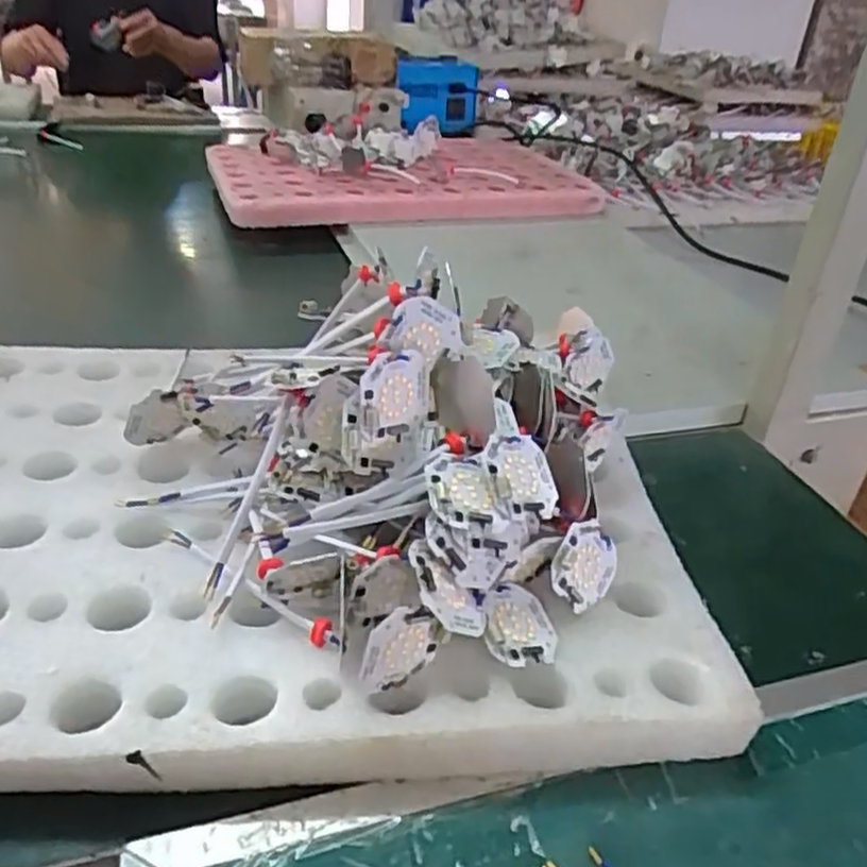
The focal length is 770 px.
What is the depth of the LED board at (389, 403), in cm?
39.7
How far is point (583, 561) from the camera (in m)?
0.414
